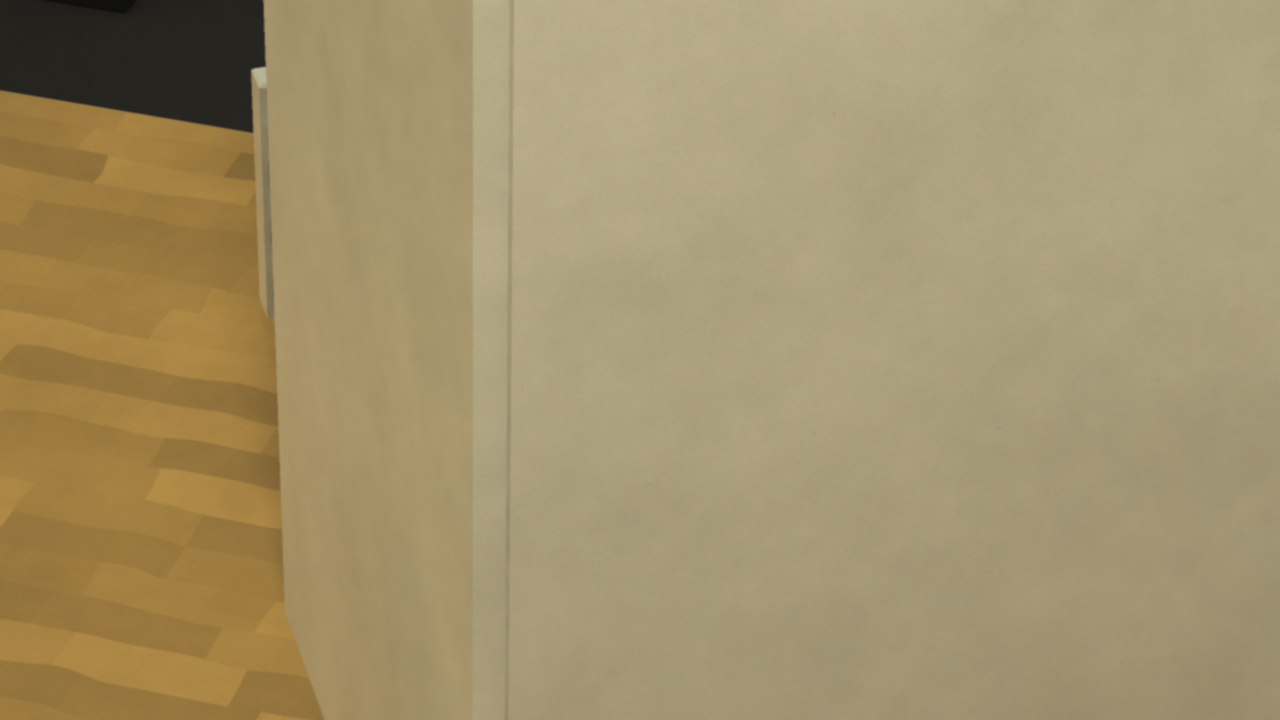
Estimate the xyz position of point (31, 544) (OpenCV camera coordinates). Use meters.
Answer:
(-0.193, 0.058, 1.209)

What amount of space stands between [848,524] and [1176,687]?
4.66 inches

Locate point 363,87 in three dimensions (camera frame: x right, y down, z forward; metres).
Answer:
(-0.068, -0.067, 0.944)

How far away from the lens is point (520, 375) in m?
0.870

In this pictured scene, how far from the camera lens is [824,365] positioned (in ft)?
2.934

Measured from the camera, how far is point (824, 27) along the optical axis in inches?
33.11

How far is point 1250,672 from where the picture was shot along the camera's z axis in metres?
0.993

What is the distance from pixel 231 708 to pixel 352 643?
0.085 metres

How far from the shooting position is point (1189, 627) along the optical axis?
3.208 ft

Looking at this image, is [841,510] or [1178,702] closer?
[841,510]

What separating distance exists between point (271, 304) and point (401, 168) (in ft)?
1.233

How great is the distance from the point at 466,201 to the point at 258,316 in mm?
478

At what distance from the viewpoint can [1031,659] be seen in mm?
968

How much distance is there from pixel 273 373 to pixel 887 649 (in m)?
0.392

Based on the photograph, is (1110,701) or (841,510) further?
(1110,701)

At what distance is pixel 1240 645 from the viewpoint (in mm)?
987

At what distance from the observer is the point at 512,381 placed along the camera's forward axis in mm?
870

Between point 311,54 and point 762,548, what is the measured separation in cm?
19.0

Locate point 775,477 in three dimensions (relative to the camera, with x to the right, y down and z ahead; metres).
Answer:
(0.032, 0.028, 0.909)

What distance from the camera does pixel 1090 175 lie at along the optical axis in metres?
0.886
